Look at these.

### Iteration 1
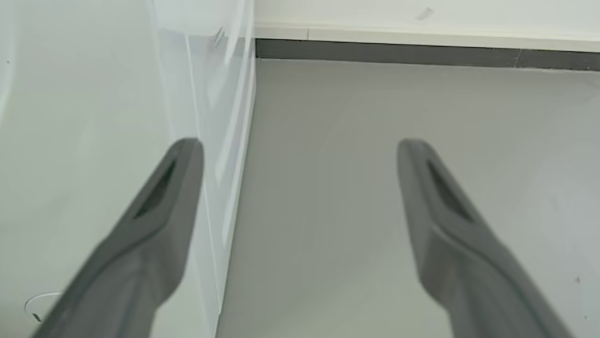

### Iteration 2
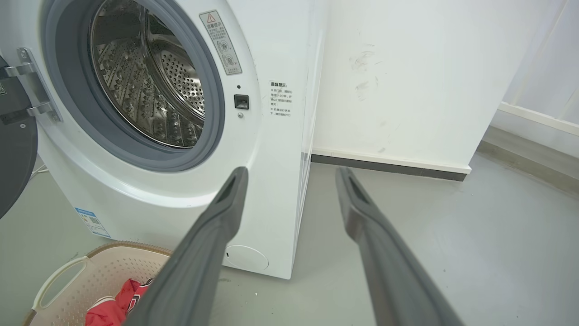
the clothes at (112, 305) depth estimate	422 mm
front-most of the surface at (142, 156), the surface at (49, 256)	the surface at (142, 156)
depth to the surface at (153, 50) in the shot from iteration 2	720 mm
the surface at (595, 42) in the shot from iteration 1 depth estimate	895 mm
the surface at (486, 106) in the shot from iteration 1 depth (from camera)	876 mm
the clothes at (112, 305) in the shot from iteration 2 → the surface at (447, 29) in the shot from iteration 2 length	1165 mm
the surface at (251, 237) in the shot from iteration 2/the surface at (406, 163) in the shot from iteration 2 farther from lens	the surface at (406, 163) in the shot from iteration 2
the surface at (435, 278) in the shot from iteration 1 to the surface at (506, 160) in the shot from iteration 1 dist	758 mm
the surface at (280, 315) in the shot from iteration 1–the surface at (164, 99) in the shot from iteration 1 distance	376 mm
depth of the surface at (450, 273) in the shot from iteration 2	628 mm
